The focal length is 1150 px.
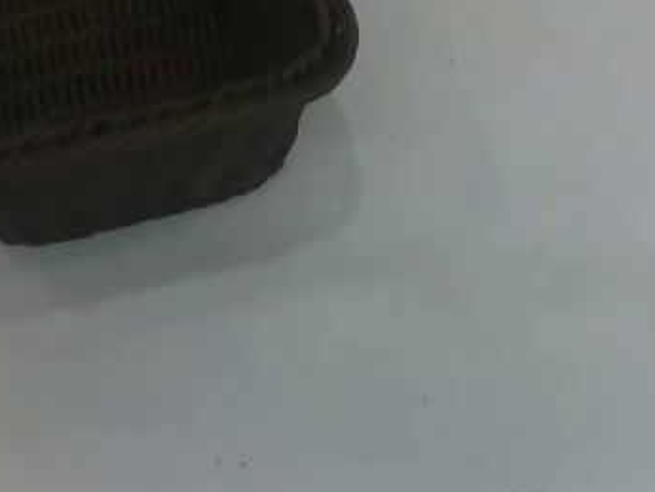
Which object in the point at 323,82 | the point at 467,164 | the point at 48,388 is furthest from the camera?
the point at 467,164

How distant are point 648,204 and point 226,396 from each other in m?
0.214

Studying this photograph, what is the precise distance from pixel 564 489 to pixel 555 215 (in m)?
0.133

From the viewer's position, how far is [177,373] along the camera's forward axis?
1.565 feet

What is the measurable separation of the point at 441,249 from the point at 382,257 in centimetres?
2.7

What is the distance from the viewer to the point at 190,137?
0.425 m

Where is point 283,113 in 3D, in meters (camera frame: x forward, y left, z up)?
(0.432, 0.016, 0.049)

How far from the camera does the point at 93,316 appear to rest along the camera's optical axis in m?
0.491

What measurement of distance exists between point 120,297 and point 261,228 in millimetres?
70

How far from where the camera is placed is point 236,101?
16.54 inches

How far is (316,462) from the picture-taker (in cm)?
45.7

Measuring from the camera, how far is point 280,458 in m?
0.458

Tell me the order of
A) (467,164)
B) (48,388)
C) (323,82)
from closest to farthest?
(323,82) → (48,388) → (467,164)

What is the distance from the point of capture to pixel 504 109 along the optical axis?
56.0cm

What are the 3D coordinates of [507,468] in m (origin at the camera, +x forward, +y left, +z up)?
(0.458, -0.072, -0.089)

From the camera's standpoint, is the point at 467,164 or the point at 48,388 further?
the point at 467,164

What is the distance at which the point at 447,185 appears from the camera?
535mm

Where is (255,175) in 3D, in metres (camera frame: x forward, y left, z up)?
(0.509, 0.032, 0.031)

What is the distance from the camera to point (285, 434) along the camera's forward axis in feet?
1.520

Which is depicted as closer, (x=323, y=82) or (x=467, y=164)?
(x=323, y=82)

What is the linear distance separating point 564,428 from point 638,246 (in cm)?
10.0

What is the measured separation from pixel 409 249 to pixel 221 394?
0.108 m

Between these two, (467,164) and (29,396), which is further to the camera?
(467,164)
